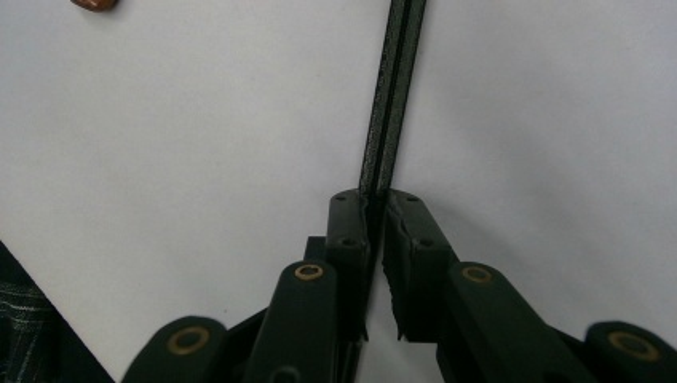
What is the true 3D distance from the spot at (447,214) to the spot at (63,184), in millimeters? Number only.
134
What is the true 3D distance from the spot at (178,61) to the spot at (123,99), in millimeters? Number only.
24
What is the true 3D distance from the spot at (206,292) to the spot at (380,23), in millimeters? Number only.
105
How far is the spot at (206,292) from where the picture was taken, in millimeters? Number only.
117
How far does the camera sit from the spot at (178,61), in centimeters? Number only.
11.7
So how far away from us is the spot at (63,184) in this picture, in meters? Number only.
0.123
